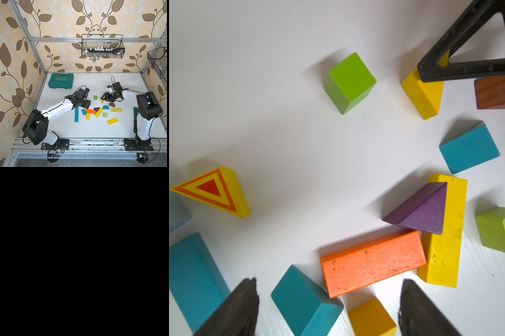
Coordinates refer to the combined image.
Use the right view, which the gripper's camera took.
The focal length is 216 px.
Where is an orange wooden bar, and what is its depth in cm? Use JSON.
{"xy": [372, 263], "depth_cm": 18.1}
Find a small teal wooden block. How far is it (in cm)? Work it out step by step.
Pixel: (304, 303)
Edge pixels: (275, 287), (330, 329)
Span in pixels = √((330 − 275)² + (329 − 287)²) = 69 px
Actual span ≈ 5.6 cm
Depth = focal length × actual span ÷ span in pixels = 216 × 5.6 ÷ 69 = 17.5 cm
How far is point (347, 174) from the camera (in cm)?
19.9
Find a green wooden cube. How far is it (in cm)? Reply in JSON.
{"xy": [349, 82], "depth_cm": 17.5}
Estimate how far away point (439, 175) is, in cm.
19.6
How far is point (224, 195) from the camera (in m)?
0.157
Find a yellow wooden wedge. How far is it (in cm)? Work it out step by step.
Pixel: (421, 98)
Edge pixels: (413, 71), (439, 109)
Span in pixels = √((439 − 413)² + (109 − 71)²) = 46 px
Actual span ≈ 4.0 cm
Depth = focal length × actual span ÷ span in pixels = 216 × 4.0 ÷ 46 = 18.8 cm
